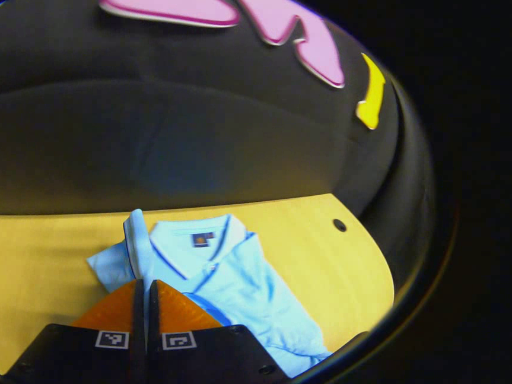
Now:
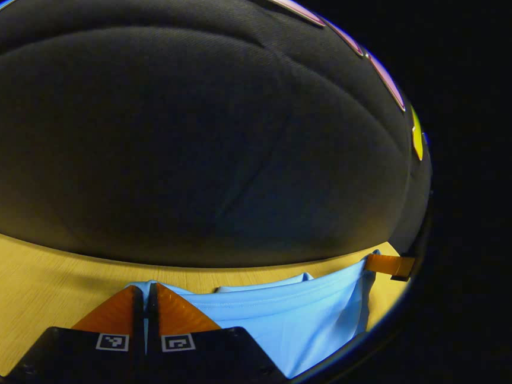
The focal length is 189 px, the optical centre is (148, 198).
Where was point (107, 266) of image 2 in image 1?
[76, 219]
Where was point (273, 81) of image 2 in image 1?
[152, 96]
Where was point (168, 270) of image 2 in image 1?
[118, 215]
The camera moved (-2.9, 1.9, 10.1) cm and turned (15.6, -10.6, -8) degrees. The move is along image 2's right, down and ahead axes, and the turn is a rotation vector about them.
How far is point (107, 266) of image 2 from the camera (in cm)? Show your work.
Same point in image 1: (76, 219)
Lens distortion: too large to triangulate
Estimated depth: about 22.8 cm
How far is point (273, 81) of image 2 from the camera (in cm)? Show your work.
Same point in image 1: (152, 96)
Lens distortion: too large to triangulate
Estimated depth: about 7.4 cm
